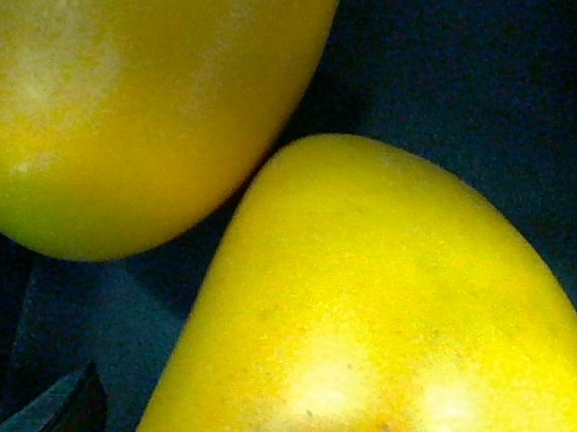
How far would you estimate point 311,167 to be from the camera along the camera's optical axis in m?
0.087

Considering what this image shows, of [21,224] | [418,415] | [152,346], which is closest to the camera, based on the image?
[418,415]

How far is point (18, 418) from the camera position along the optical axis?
82mm

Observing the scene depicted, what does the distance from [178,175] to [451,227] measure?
39 mm

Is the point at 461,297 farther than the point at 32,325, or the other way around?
the point at 32,325

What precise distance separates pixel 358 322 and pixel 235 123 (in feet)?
0.120

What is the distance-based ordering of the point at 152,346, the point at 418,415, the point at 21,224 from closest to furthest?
the point at 418,415 → the point at 21,224 → the point at 152,346

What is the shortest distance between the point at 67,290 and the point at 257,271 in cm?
7.4

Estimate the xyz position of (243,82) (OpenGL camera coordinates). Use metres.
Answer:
(-0.006, 0.019, -0.089)

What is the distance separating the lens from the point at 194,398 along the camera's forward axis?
0.238 ft

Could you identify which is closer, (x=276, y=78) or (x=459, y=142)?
(x=276, y=78)

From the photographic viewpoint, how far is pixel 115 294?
13.4cm

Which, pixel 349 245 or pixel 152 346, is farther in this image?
pixel 152 346

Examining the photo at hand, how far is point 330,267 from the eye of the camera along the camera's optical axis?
73mm

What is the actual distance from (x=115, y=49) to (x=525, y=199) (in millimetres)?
86

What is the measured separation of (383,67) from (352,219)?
0.230ft

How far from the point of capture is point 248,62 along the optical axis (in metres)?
0.088

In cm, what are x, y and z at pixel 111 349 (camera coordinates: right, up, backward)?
(-3.7, -2.8, -13.2)

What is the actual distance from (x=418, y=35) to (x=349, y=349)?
9.0 cm

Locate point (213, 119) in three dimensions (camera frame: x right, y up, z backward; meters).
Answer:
(-0.010, 0.014, -0.089)

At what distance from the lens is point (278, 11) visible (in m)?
0.087

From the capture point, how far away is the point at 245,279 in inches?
3.05

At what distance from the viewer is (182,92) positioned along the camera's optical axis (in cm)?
8.6
